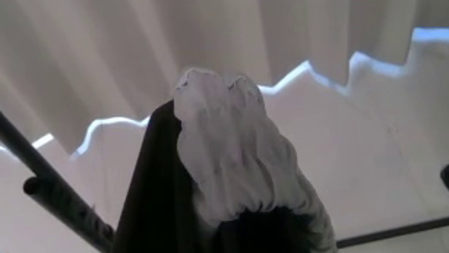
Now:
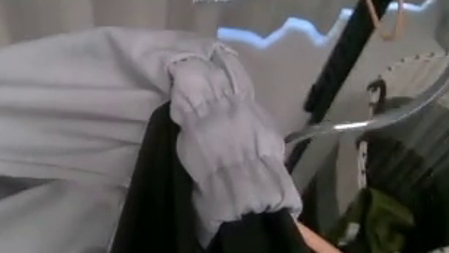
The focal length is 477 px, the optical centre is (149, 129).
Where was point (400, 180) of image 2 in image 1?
out of view
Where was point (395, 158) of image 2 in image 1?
out of view
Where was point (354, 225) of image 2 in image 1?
out of view
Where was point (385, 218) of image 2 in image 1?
out of view
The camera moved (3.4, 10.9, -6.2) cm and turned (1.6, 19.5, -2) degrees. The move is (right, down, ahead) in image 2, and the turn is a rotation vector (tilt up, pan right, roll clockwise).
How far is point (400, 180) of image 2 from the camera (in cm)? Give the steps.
Same point in image 1: out of view, so can't triangulate
Depth ~ 124.4 cm
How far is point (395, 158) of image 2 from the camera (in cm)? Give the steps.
Same point in image 1: out of view, so can't triangulate
Depth ~ 123.9 cm
